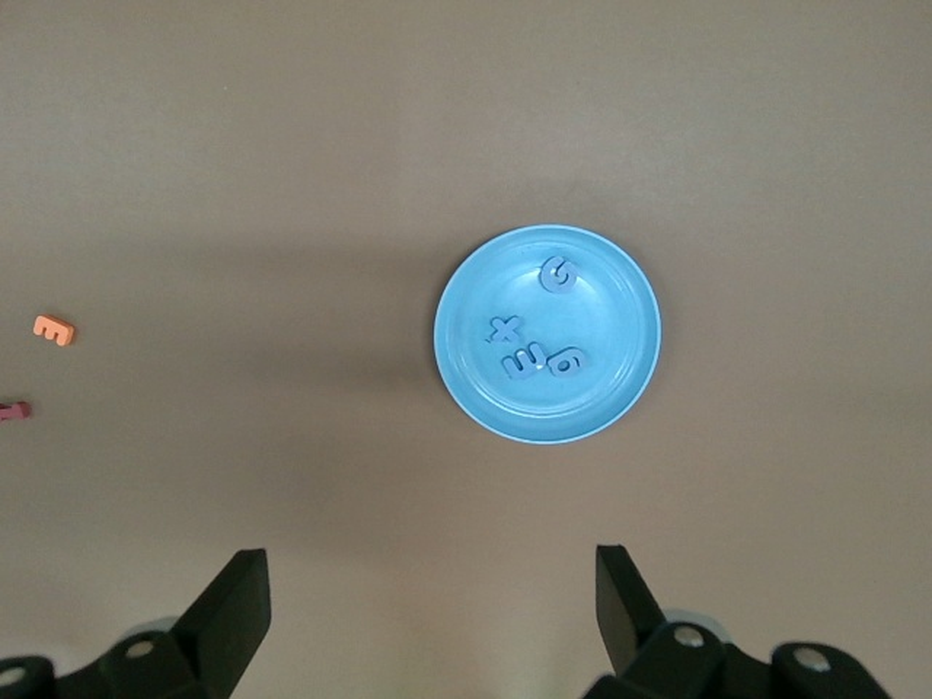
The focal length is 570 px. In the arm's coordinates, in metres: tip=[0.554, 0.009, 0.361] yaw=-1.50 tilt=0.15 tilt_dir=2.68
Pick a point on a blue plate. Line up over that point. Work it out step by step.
Blue plate: pixel (548, 324)
Where the gripper would land: (483, 320)
Gap right in the image ≈ 0.058 m
Gap up in the image ≈ -0.003 m
Image right, in the arm's axes = (cos(yaw), sin(yaw)) = (cos(-1.50), sin(-1.50)) = (0.071, -0.997)
Image up, in the arm's axes = (-sin(yaw), cos(yaw)) = (0.997, 0.071)
Move = gap right × image right + gap up × image up = 0.058 × (0.071, -0.997) + (-0.003) × (0.997, 0.071) = (0.001, -0.058) m
Target = tip + move = (0.554, 0.009) + (0.001, -0.058) = (0.555, -0.049) m
Length of the move = √(0.001² + (-0.058)²) = 0.058 m
Lined up already (within 0.02 m)? 0.058 ≥ 0.02, so no
